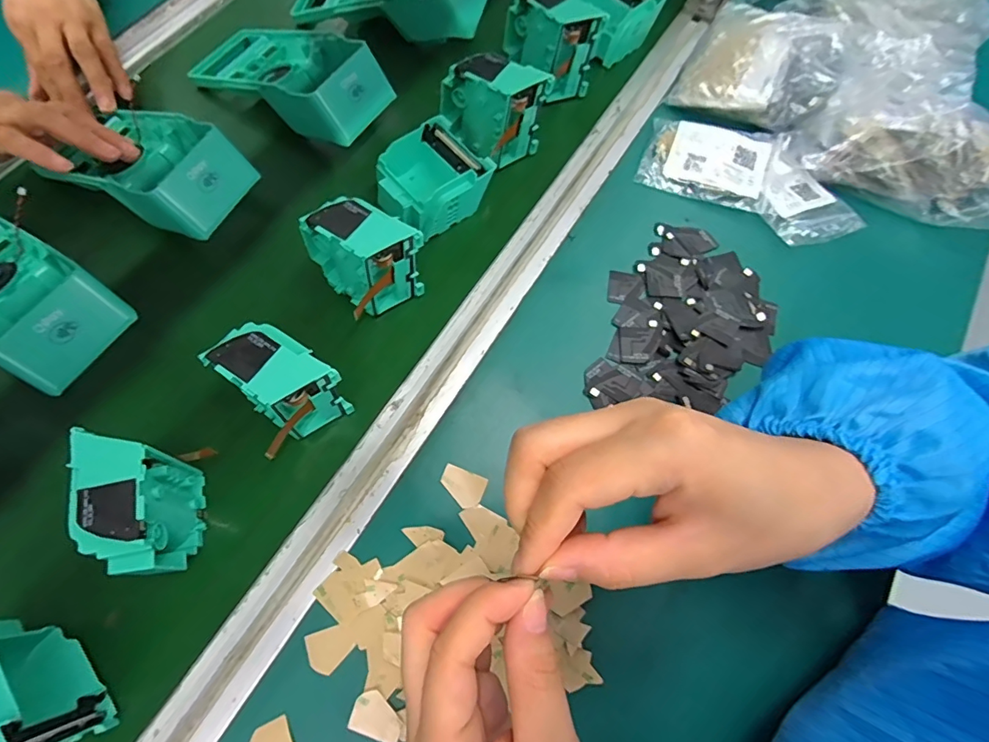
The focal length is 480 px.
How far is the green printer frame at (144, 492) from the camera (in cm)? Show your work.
Endpoints: (134, 441), (134, 575)
Actual size: about 7.9 cm
Size in pixels = 575 - 441 = 134 px
Distance = focal length * actual size / size in pixels = 480 * 7.9 / 134 = 28.3 cm
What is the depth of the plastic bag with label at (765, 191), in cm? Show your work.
Endpoints: (653, 134), (865, 224)
Actual size: about 19.8 cm
Size in pixels = sqrt((865 - 653)^2 + (224 - 134)^2) = 230 px
Distance = focal length * actual size / size in pixels = 480 * 19.8 / 230 = 41.3 cm
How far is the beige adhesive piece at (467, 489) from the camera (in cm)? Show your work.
Endpoints: (440, 479), (482, 496)
Actual size: about 3.0 cm
Size in pixels = sqrt((482 - 440)^2 + (496 - 479)^2) = 45 px
Distance = focal length * actual size / size in pixels = 480 * 3.0 / 45 = 32.0 cm
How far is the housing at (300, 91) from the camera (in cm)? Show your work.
Endpoints: (226, 40), (381, 112)
Actual size: about 15.3 cm
Size in pixels = sqrt((381 - 226)^2 + (112 - 40)^2) = 171 px
Distance = focal length * actual size / size in pixels = 480 * 15.3 / 171 = 42.9 cm
